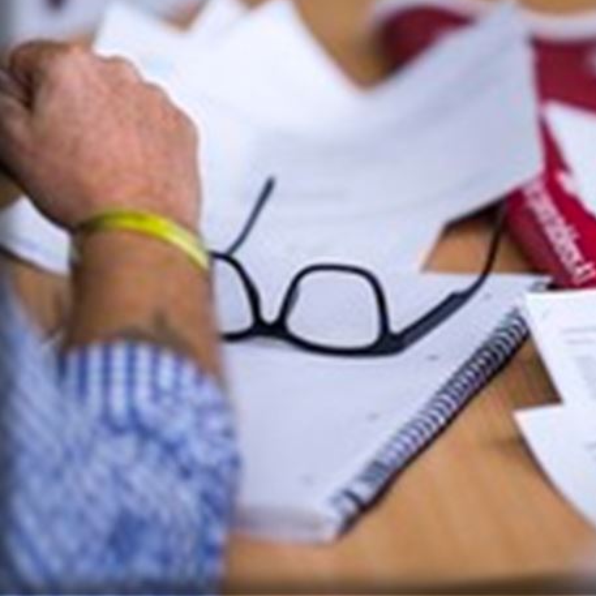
**the depth at the black eyeglass frame seen at [384, 324] in feet? Number only.**
4.2

**Distance, the yellow silicone wristband seen at [150, 231] to the spiral notebook seen at [360, 407] in feet? Number only.**
0.5

**How much deeper does the eyeglasses seen at [334, 316] sit in the image than the point at [191, 427] in feet? Number only.**
0.6

**The yellow silicone wristband seen at [150, 231] is less than 2 feet from camera, true?**
no

**Estimate the camera's range to the spiral notebook seen at [360, 407]. Answer in feet. Number only.**
4.0

**Could you estimate how far the point at [119, 159] is from the camera in feet? Number only.**
4.0

